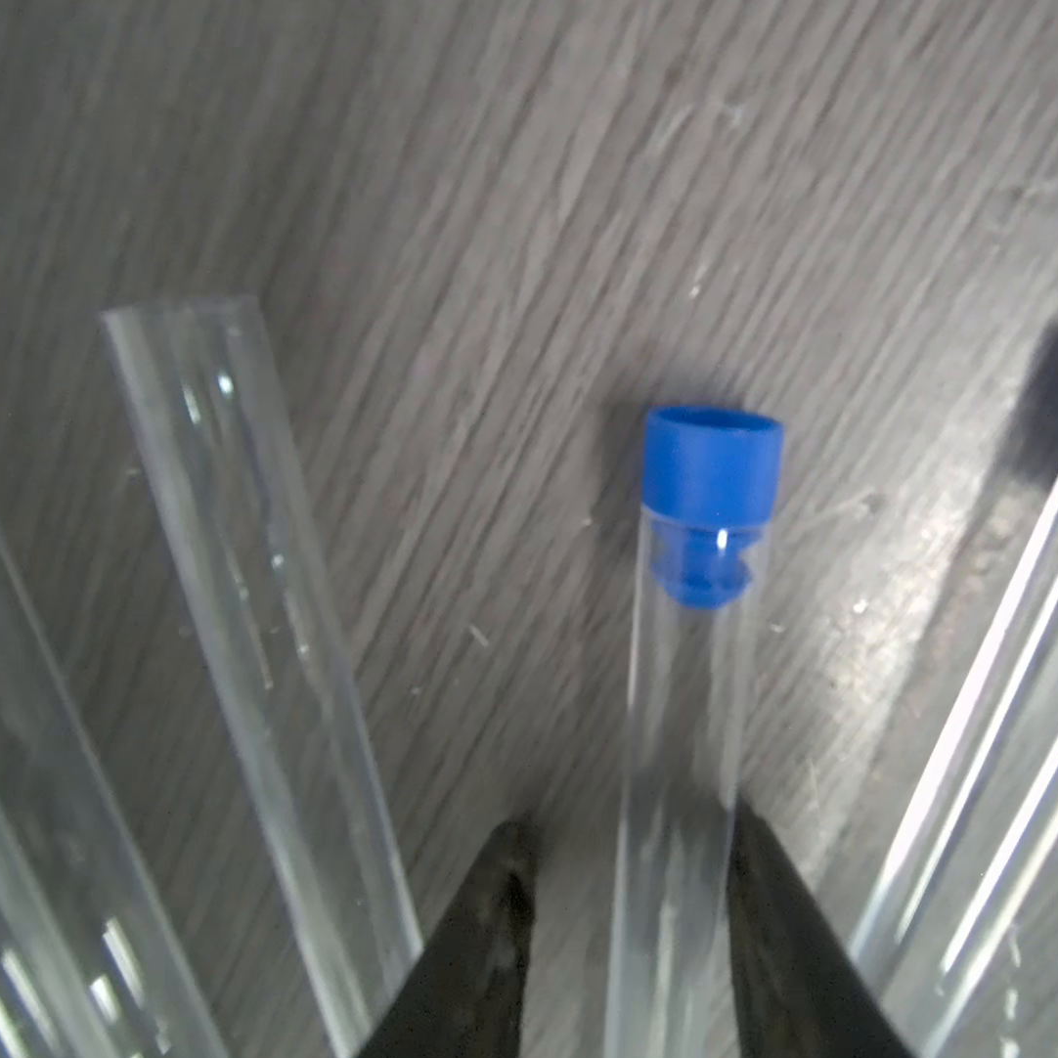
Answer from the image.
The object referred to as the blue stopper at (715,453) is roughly 2.3 centimetres long.
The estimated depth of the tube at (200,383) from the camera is 8.2 centimetres.
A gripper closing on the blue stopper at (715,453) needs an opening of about 1.5 centimetres.
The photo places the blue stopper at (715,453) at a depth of 7.2 centimetres.
